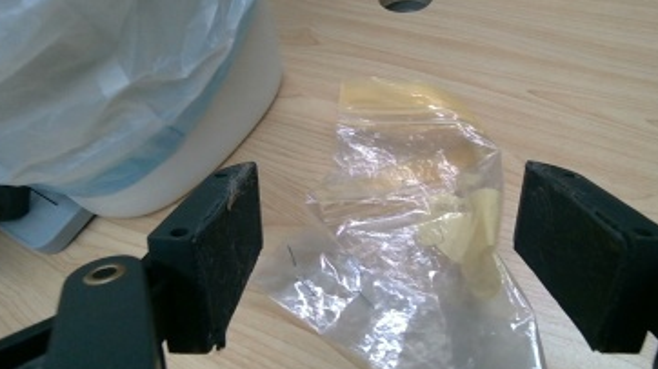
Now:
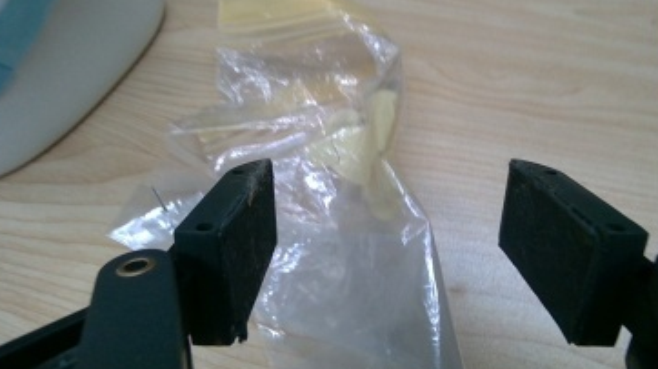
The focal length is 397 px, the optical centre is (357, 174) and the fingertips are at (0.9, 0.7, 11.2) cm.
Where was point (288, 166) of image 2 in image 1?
[398, 239]
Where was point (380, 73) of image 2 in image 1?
[483, 169]
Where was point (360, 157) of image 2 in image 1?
[462, 240]
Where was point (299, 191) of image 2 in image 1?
[406, 262]
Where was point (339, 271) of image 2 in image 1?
[441, 337]
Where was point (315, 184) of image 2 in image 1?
[422, 258]
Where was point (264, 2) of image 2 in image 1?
[381, 92]
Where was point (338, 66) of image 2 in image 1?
[441, 153]
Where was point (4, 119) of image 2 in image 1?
[168, 171]
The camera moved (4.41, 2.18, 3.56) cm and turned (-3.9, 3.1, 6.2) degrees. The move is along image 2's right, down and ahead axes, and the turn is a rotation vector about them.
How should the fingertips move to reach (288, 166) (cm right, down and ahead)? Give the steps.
Match in image 1: (398, 239)
Lens distortion: small
Corrected for the turn = (398, 239) rotated by (3.9, -3.1, -6.2) degrees = (381, 208)
Parallax in x = 381 − 288 = 93 px
Pixels from centre = 381 − 357 = 24 px
Depth = (focal length × move right − pixels from centre × move ahead) ÷ parallax = (397 × 4.41 − 24 × 3.56) ÷ 93 = (1750.77 − 85.44) ÷ 93 = 1665.33 ÷ 93 = 17.9 cm
Right of the camera = (x − centre x) × depth ÷ focal length = (288 − 357) × 17.9 ÷ 397 = -3.1 cm
Down from the camera = (y − centre y) × depth ÷ focal length = (166 − 174) × 17.9 ÷ 397 = -0.4 cm
Offset = (right, down, depth) − fingertips = (-3.1, -0.4, 17.9) − (0.9, 0.7, 11.2) = (-4.0, -1.1, 6.7) cm
Between the fingers? no
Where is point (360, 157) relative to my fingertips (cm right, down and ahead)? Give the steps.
Match in image 1: (462, 240)
Lens distortion: small
Corrected for the turn = (462, 240) rotated by (3.9, -3.1, -6.2) degrees = (444, 202)
Parallax in x = 444 − 360 = 84 px
Pixels from centre = 444 − 357 = 87 px
Depth = (focal length × move right − pixels from centre × move ahead) ÷ parallax = (397 × 4.41 − 87 × 3.56) ÷ 84 = (1750.77 − 309.72) ÷ 84 = 1441.05 ÷ 84 = 17.2 cm
Right of the camera = (x − centre x) × depth ÷ focal length = (360 − 357) × 17.2 ÷ 397 = 0.1 cm
Down from the camera = (y − centre y) × depth ÷ focal length = (157 − 174) × 17.2 ÷ 397 = -0.7 cm
Offset = (right, down, depth) − fingertips = (0.1, -0.7, 17.2) − (0.9, 0.7, 11.2) = (-0.8, -1.4, 6.0) cm
Between the fingers? no
